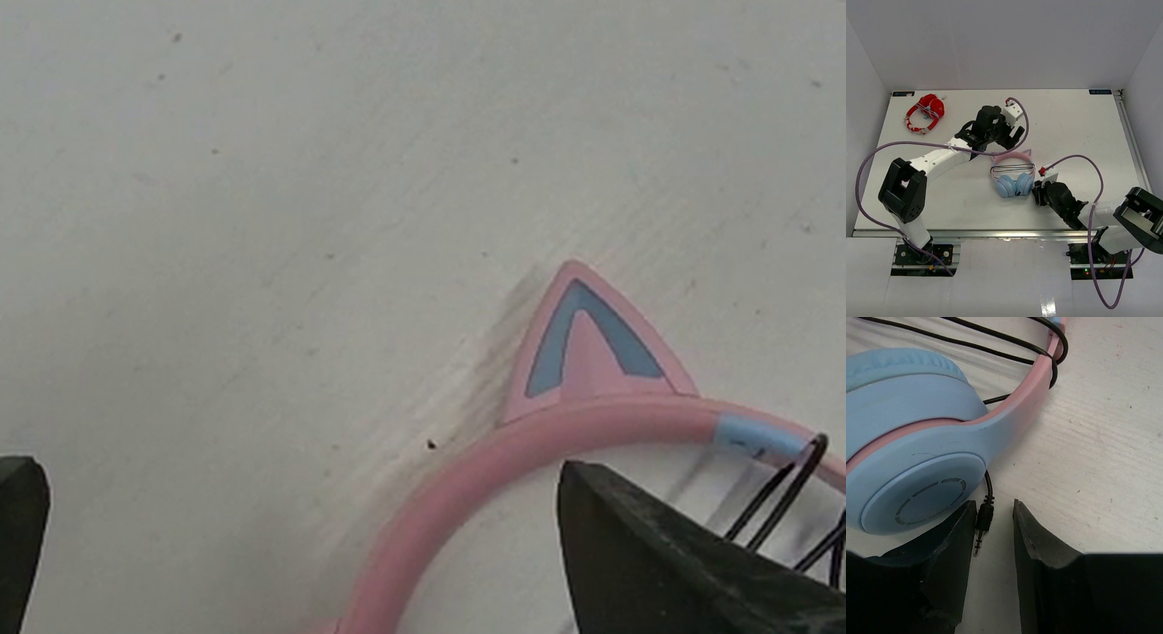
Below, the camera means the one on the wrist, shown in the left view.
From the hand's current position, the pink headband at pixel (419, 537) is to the right.
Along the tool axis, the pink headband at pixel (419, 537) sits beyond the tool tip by 2.1 inches.
